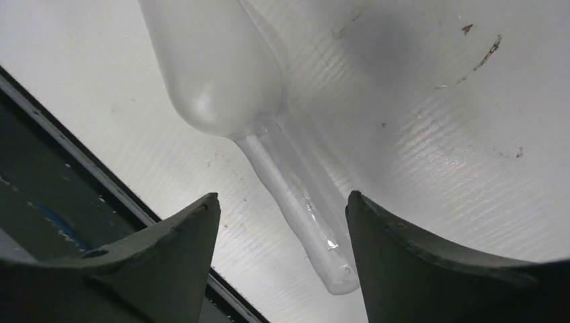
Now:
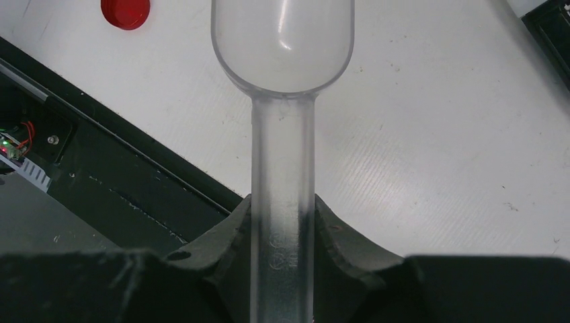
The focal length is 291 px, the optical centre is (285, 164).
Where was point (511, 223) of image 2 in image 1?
out of view
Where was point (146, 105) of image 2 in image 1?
[76, 93]
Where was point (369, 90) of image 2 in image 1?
[514, 200]
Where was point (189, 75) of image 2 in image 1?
[152, 56]
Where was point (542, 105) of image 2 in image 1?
out of view
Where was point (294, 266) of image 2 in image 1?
moved
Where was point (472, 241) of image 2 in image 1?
out of view
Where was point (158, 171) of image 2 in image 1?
[100, 202]
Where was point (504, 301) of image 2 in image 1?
on the gripper
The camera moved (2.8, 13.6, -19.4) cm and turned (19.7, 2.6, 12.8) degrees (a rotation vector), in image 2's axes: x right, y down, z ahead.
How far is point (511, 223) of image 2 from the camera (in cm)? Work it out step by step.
Same point in image 1: out of view, so can't triangulate
Depth by eye: about 33.3 cm
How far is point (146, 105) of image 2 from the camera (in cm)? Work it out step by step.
Same point in image 1: (76, 93)
Lens distortion: small
Corrected for the turn = (76, 93) rotated by (-19.7, -2.6, -12.8) degrees = (55, 244)
Parallax in y = 244 - 105 = 139 px
Pixels from centre = 244 - 164 = 80 px
Depth = (focal length * move down - pixels from centre * move ahead) / parallax = (291 * 13.6 - 80 * (-19.4)) / 139 = (3957.6 - (-1552)) / 139 = 5509.6 / 139 = 39.6 cm
